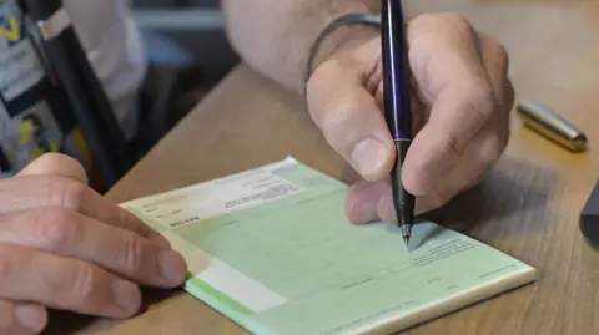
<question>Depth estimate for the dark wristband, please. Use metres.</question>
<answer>0.645 m</answer>
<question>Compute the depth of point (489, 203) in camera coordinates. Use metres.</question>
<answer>0.558 m</answer>
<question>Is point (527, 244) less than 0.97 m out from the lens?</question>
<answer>yep</answer>
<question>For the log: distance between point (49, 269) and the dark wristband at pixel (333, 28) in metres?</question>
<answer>0.224 m</answer>
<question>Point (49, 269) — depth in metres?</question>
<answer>0.469 m</answer>
